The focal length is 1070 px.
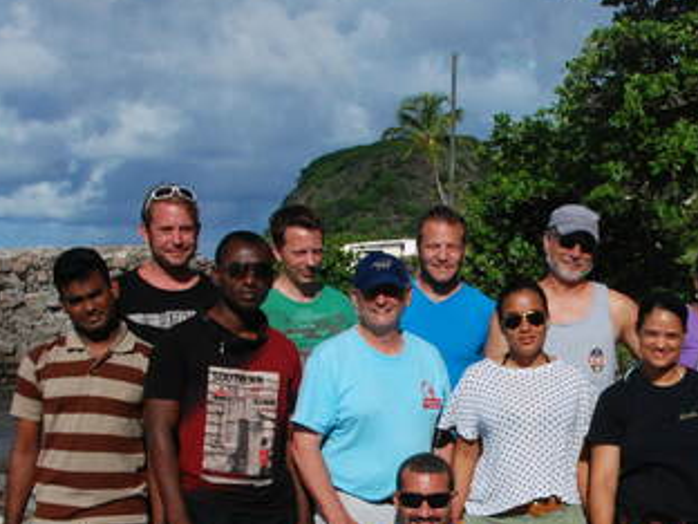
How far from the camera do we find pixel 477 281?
21.2 meters

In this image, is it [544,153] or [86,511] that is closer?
[86,511]

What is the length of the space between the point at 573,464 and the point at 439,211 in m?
1.43

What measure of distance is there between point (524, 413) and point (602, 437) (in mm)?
346

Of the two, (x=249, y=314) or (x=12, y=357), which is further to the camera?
(x=12, y=357)

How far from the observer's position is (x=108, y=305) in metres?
4.63

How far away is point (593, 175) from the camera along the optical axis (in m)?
19.6

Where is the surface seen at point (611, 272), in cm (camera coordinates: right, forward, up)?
(514, 2061, -17)

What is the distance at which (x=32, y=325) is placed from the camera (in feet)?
104

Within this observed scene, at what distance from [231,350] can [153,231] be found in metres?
0.93

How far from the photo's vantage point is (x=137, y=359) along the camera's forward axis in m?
4.64

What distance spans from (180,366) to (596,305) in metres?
1.94

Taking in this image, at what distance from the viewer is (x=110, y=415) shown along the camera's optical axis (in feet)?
15.0

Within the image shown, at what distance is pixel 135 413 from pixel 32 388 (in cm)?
41

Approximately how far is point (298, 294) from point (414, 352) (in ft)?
2.81

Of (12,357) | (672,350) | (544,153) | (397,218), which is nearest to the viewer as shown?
(672,350)

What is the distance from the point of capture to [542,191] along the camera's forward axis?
66.5ft

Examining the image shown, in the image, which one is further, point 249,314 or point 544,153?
point 544,153

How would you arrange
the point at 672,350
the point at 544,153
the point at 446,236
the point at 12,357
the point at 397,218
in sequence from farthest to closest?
the point at 397,218 > the point at 12,357 > the point at 544,153 > the point at 446,236 > the point at 672,350

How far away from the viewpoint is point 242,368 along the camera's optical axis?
4516 millimetres

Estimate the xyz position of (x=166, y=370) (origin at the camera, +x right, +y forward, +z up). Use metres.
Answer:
(-0.69, 4.41, -0.43)

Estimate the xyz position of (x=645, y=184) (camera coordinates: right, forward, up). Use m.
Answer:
(5.41, 19.18, 1.44)

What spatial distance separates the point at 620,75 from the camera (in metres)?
19.2
